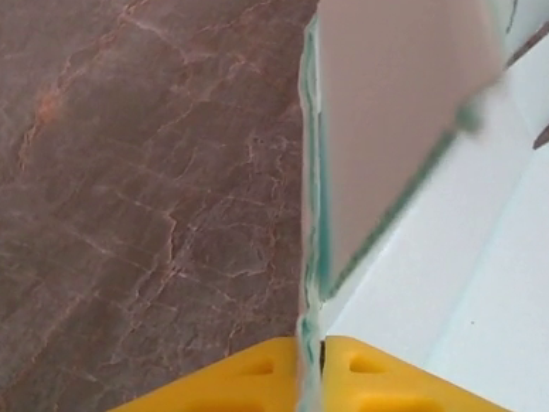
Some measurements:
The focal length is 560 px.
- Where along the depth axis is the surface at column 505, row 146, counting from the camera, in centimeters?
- approximately 23.3 cm
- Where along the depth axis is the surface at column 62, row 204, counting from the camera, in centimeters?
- approximately 20.7 cm
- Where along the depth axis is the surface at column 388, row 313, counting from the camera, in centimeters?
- approximately 19.1 cm
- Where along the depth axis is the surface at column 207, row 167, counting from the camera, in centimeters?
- approximately 22.1 cm
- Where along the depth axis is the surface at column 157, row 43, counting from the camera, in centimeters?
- approximately 25.5 cm
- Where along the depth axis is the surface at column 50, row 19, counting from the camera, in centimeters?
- approximately 25.7 cm
